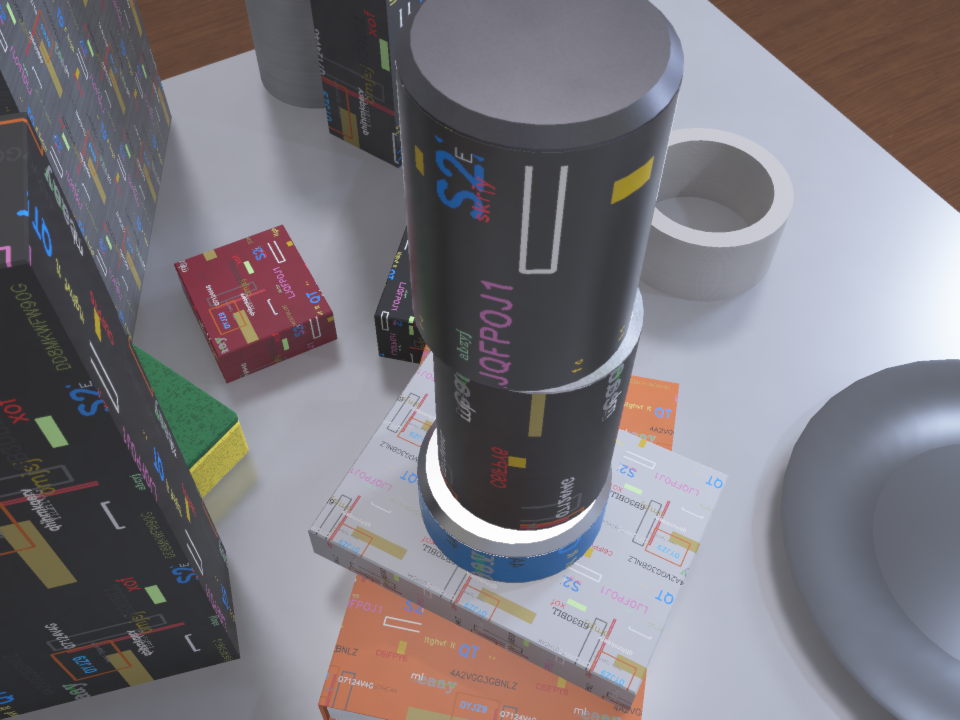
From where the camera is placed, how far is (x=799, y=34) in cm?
178.8

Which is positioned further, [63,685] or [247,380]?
[247,380]

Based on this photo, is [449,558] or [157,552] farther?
[449,558]

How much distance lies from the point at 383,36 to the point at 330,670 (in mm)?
351

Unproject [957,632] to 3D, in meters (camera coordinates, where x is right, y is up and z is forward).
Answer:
(0.226, -0.129, 0.478)

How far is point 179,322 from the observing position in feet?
1.924

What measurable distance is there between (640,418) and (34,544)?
0.295 metres

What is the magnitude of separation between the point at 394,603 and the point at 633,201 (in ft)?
0.854

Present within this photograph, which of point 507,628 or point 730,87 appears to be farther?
point 730,87

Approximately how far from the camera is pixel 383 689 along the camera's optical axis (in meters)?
0.437

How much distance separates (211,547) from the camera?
454 millimetres

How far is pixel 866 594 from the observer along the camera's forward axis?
0.483m

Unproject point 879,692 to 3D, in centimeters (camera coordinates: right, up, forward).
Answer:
(17.9, -14.9, 45.1)

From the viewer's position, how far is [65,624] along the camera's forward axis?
397 millimetres

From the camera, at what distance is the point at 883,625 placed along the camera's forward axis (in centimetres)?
47.3

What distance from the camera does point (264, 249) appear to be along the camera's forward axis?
0.585 m

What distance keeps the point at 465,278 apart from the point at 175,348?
33.9 centimetres
